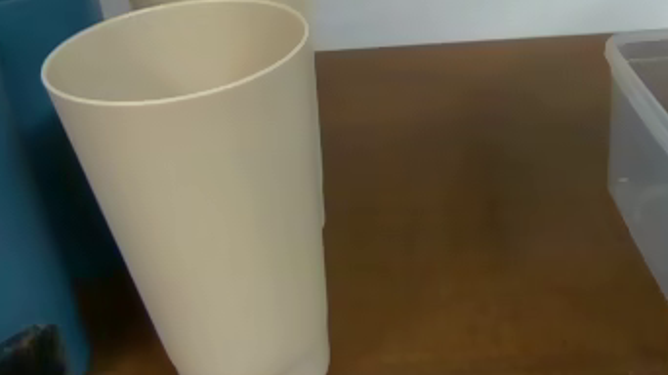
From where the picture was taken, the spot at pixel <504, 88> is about 0.520 m away.
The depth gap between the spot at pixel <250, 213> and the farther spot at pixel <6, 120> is 0.035 m.
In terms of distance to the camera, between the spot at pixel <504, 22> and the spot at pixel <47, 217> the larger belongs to the spot at pixel <504, 22>.
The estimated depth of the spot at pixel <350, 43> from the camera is 0.628 m.
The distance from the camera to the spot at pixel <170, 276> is 0.232 m.
